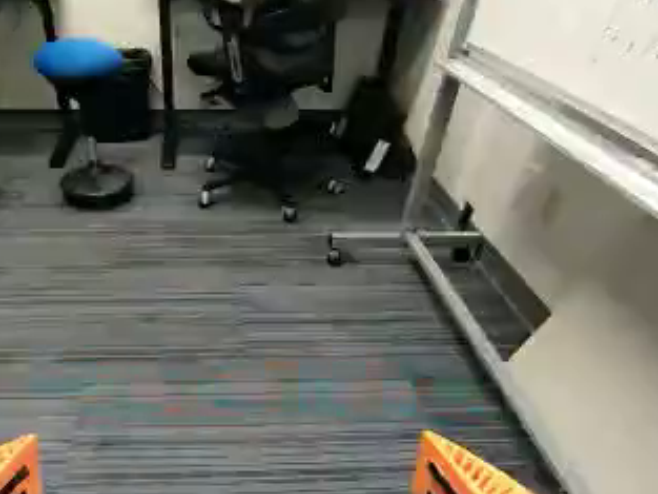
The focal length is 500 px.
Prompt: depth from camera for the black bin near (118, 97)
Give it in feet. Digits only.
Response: 8.3

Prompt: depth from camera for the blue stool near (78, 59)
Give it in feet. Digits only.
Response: 5.7

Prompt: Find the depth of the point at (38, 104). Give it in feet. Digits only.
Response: 8.8

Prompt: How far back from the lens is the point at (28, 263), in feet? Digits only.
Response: 5.3

